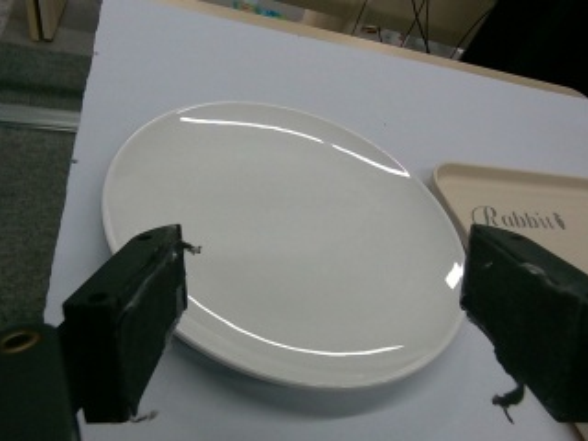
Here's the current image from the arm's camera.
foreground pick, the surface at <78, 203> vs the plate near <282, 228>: surface at <78, 203>
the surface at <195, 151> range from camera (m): 0.247
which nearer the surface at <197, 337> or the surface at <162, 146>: surface at <197, 337>
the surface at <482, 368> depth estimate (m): 0.205
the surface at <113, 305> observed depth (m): 0.061
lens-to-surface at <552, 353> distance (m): 0.068
